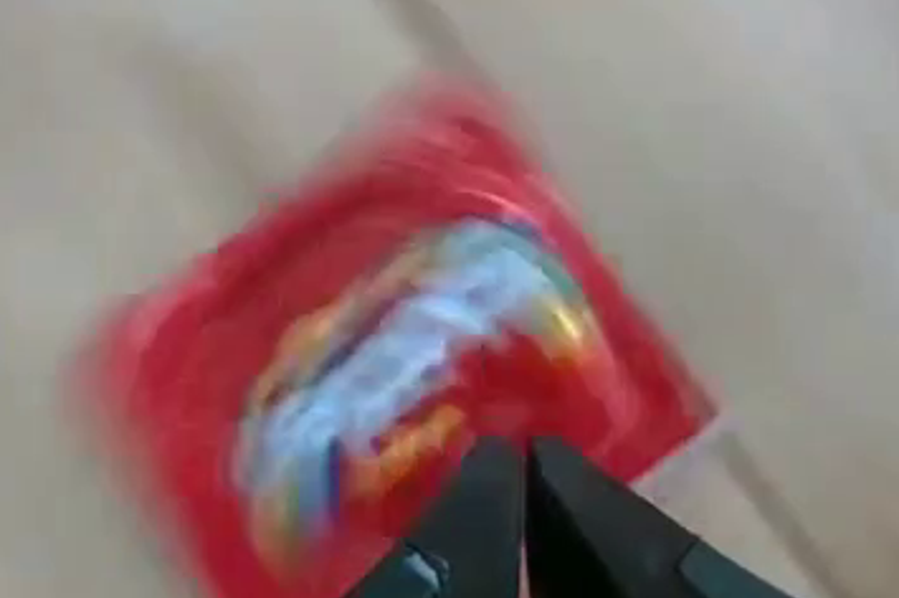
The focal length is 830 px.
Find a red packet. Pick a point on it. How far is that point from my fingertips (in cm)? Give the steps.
Where the fingertips would meet: pixel (533, 482), depth ≈ 10.9 cm
Red packet: pixel (406, 320), depth ≈ 13.7 cm
Ahead = object depth - fingertip depth = 13.7 - 10.9 = 2.8 cm
Right of the fingertips ≈ -1.8 cm
Down from the fingertips ≈ -2.2 cm
Distance = sqrt(ahead^2 + right^2 + down^2) = sqrt(2.8^2 + (-1.8)^2 + (-2.2)^2) = 4.0 cm
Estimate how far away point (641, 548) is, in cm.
7.4
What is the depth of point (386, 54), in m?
0.14
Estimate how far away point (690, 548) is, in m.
0.07
